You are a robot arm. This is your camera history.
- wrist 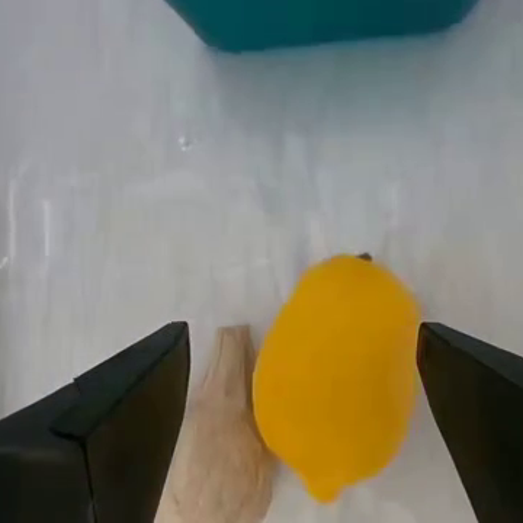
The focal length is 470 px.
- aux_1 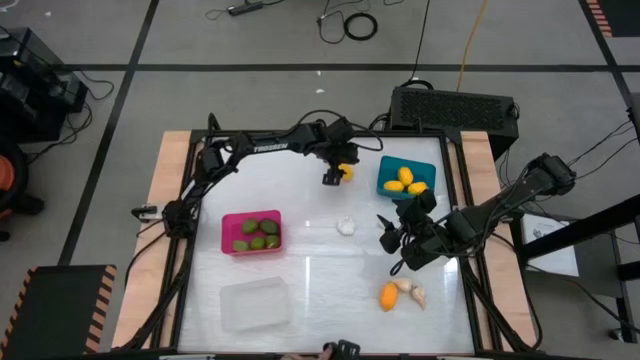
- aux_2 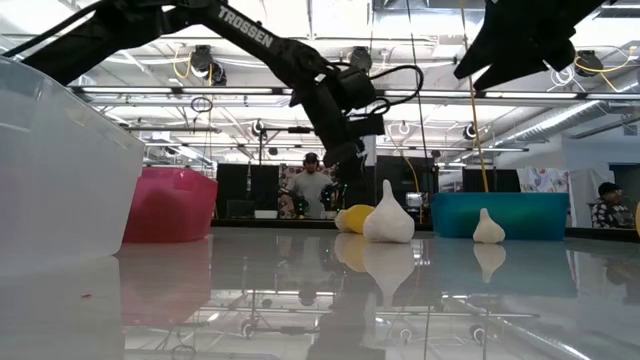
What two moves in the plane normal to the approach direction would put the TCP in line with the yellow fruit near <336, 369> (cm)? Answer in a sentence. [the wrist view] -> Aligning the claw with the yellow fruit near <336, 369> in the gripper frame takes 0.8 centimetres right and 1.5 centimetres down.
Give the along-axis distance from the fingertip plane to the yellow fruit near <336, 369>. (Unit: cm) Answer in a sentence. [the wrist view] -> The along-axis distance from the fingertips to the yellow fruit near <336, 369> works out to 1.4 centimetres.
